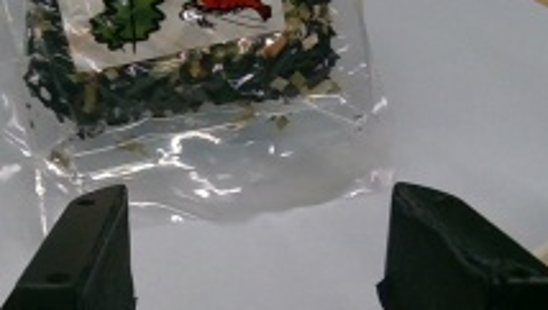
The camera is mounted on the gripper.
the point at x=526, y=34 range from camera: 39.8 cm
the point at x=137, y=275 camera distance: 23.6 cm
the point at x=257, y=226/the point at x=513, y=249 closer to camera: the point at x=513, y=249
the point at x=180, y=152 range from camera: 28.1 cm
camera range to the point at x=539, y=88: 35.6 cm
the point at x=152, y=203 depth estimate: 26.5 cm
